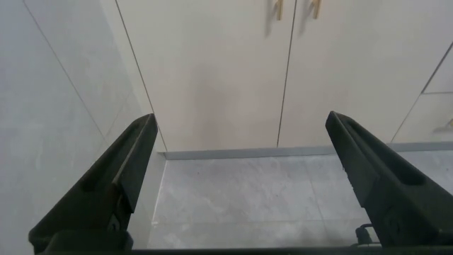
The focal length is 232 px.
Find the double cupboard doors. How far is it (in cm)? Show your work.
Location: (211, 71)
Edges: (142, 75), (430, 75)
Size in the image = 430 - 142 = 288 px
True size ≈ 80.3 cm
Depth = focal length · true size / size in the image = 232 · 80.3 / 288 = 64.7 cm
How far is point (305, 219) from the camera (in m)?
0.74
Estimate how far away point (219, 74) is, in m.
0.62
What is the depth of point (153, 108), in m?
0.69
